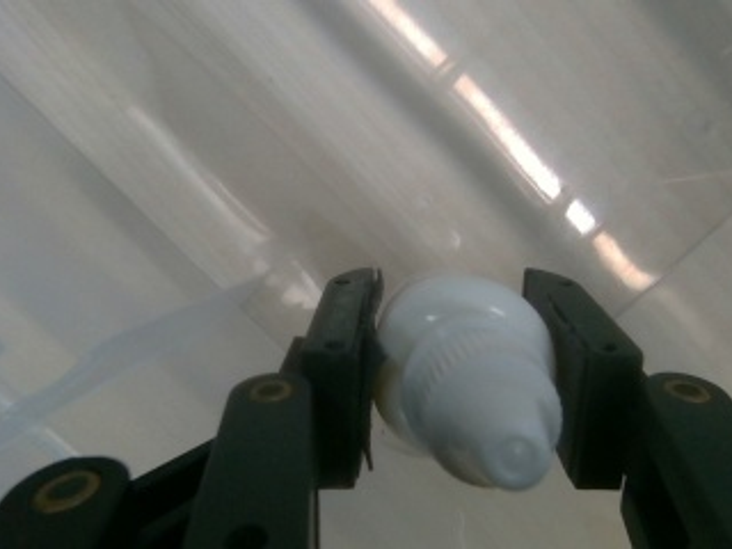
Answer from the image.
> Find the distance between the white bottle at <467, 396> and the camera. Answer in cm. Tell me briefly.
The depth is 6.7 cm.
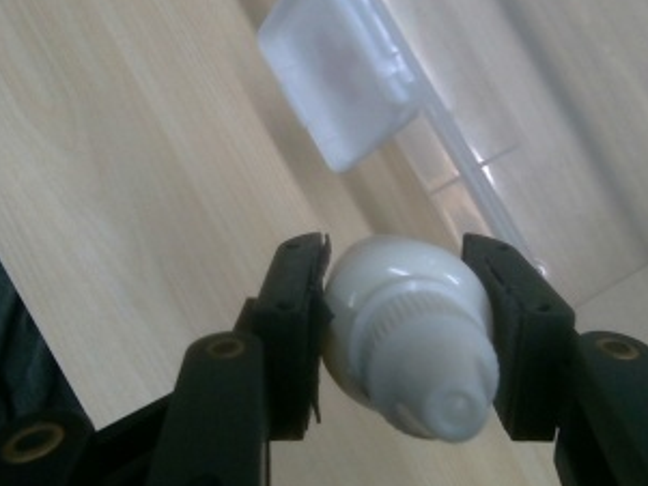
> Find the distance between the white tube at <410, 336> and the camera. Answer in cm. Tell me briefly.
The depth is 6.9 cm.
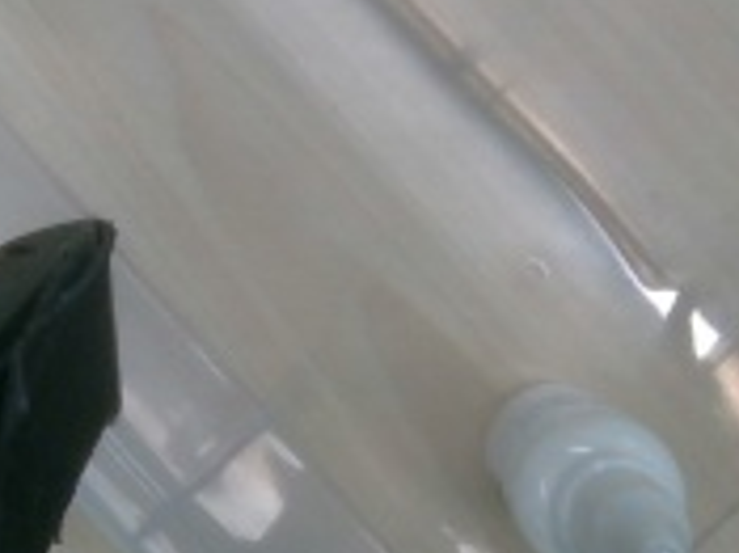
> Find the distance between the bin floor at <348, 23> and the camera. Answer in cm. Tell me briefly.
The depth is 21.9 cm.
